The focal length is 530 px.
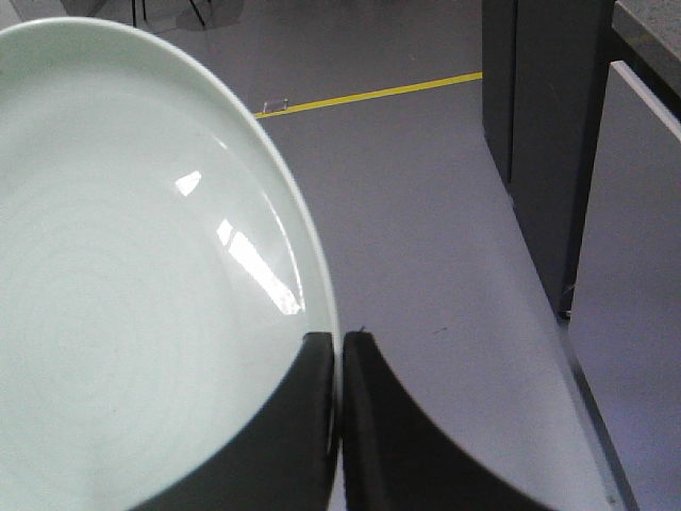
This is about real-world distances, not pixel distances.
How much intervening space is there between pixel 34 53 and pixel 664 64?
688 mm

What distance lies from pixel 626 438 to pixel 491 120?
1139 millimetres

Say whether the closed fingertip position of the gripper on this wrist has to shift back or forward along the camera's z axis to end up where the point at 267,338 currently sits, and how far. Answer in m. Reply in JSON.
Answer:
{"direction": "forward", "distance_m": 0.023}

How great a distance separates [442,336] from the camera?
1373 millimetres

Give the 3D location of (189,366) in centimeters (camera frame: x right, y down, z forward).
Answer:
(-4.2, 3.6, 14.9)

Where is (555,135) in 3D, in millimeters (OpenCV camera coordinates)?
(455, -217, 1105)

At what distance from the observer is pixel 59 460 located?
15.3 centimetres

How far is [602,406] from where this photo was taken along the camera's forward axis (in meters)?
1.030

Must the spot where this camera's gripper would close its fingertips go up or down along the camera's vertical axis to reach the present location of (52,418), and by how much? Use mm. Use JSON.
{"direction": "down", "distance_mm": 23}

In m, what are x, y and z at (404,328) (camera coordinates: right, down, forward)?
(0.178, 0.242, 1.416)

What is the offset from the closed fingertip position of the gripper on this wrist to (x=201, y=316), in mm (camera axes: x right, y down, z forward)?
(-39, -8, 30)

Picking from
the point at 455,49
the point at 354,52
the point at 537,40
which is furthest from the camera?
the point at 354,52

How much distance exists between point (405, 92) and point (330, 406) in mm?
2403

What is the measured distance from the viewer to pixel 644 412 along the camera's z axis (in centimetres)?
82.8

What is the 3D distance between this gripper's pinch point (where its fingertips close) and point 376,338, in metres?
1.316

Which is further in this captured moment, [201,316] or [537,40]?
[537,40]

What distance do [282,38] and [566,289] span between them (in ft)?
8.105

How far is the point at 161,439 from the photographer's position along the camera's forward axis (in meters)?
0.147

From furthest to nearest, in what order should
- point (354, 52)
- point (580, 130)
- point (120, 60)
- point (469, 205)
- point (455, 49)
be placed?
point (354, 52), point (455, 49), point (469, 205), point (580, 130), point (120, 60)

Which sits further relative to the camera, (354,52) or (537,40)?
(354,52)

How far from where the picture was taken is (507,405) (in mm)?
1207

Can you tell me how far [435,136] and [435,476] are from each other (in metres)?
2.073

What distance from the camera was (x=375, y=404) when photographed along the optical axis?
0.084m

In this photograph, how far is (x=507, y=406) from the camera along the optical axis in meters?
1.205

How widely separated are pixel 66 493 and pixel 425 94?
7.648 ft

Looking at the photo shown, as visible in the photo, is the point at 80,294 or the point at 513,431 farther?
the point at 513,431

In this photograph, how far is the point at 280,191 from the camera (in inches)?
5.47
